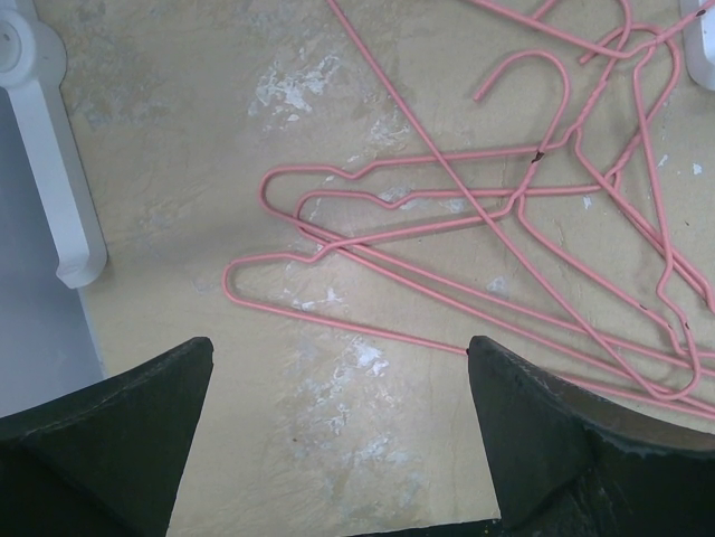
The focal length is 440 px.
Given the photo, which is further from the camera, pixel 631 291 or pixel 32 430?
pixel 631 291

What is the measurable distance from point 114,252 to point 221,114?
148 mm

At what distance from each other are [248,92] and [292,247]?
0.401ft

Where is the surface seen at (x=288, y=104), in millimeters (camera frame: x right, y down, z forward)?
(-56, -126, 325)

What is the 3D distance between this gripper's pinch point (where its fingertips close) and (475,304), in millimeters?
196

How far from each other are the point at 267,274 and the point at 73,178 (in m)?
0.175

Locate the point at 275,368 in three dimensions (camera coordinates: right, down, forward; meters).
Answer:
(-0.071, 0.078, 0.354)

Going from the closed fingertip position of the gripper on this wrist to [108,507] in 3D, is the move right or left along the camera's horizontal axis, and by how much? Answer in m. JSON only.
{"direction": "left", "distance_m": 0.043}

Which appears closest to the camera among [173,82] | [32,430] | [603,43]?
[32,430]

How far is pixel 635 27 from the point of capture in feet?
0.925

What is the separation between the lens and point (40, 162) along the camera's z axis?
0.341 m

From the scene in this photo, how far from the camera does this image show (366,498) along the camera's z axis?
1.168 ft

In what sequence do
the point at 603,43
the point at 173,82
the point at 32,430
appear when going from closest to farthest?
the point at 32,430 < the point at 603,43 < the point at 173,82

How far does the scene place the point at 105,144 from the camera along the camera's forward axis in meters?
0.352

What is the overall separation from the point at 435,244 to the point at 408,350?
8.4cm

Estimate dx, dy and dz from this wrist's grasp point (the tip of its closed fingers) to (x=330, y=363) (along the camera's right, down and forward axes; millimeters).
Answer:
(-18, 47, 198)

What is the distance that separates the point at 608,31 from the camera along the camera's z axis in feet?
0.939

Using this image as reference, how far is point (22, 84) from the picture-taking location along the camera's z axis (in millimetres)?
332

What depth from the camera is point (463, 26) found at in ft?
0.983

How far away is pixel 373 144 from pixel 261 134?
0.087 m

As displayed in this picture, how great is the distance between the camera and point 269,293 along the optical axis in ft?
1.136

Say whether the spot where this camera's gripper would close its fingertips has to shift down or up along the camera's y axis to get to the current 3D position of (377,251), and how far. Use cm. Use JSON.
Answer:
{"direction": "up", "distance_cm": 4.1}

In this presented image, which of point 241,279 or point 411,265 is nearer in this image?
point 411,265

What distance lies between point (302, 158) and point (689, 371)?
0.320 metres

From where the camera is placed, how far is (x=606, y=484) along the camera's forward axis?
6.7 cm

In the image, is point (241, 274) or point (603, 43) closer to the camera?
point (603, 43)

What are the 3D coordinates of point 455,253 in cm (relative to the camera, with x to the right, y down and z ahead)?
(6.8, -1.4, 32.0)
